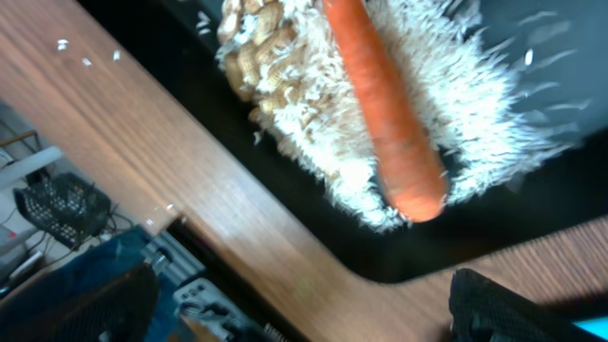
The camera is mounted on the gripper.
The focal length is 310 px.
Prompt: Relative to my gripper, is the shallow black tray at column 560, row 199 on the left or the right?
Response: right

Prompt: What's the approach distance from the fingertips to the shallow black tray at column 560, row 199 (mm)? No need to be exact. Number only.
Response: 41

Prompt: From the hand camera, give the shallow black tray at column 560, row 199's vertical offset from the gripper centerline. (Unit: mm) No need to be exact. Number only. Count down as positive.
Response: -4

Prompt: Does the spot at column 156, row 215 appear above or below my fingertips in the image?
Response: above

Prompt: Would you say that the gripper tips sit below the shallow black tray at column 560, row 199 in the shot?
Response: yes

